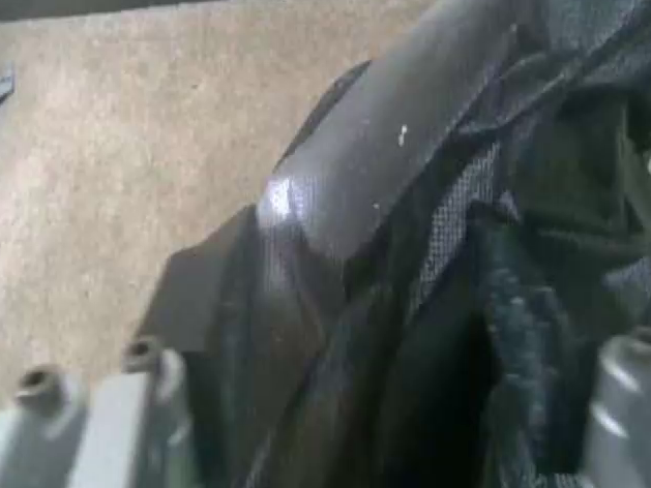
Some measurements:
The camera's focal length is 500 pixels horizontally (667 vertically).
> More than 90 centimetres between the camera and the point at x=106, y=39? Yes or no?
No.
> Work out how far the point at x=171, y=168 is from the camera's viewpoint.
60.2 centimetres.
> How far is the point at x=174, y=103 from where the picture was taken?
63.1 centimetres.
> Work out how far the point at x=217, y=100 is from the camera's viewpoint.
60.7 centimetres.
> distance camera the point at x=239, y=130
58.2 centimetres.
